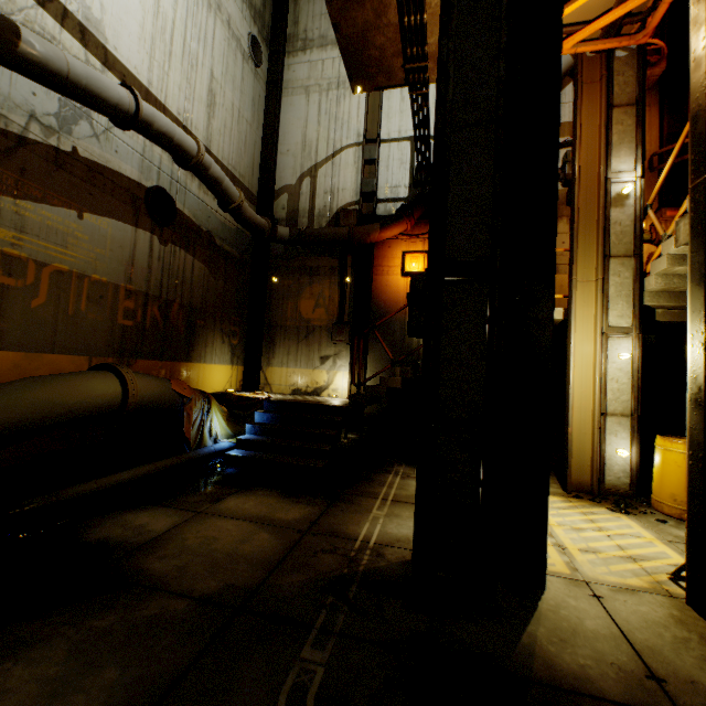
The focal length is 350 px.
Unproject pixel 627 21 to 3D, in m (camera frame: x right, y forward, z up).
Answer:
(4.72, 6.08, 5.71)

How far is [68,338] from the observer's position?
230 inches

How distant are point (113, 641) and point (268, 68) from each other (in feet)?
48.0

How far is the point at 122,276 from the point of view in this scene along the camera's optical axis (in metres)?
6.77

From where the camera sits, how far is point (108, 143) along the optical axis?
636cm

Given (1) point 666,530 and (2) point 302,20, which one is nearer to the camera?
(1) point 666,530

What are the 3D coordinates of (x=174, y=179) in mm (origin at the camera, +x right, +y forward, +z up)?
(-4004, 7934, 3905)

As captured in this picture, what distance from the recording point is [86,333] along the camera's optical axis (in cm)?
612

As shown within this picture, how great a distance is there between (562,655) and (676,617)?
142cm

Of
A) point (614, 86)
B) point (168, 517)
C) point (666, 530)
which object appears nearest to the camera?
point (168, 517)

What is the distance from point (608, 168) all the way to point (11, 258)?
1020 centimetres

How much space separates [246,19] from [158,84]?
5.23 metres

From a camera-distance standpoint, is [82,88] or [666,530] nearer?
[82,88]

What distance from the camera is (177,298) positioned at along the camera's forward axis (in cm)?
816

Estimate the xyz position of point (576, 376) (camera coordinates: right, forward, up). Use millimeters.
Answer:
(4239, 6699, -450)

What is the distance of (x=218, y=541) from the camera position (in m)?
3.92

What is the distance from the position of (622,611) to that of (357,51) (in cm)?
924

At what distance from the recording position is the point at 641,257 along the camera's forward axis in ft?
21.8

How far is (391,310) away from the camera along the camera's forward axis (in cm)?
1032

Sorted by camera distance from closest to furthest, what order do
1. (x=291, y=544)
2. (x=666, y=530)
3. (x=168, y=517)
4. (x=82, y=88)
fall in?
(x=291, y=544) < (x=168, y=517) < (x=82, y=88) < (x=666, y=530)

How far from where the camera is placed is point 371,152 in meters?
10.6

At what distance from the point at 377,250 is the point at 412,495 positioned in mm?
7179

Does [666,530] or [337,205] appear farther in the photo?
[337,205]
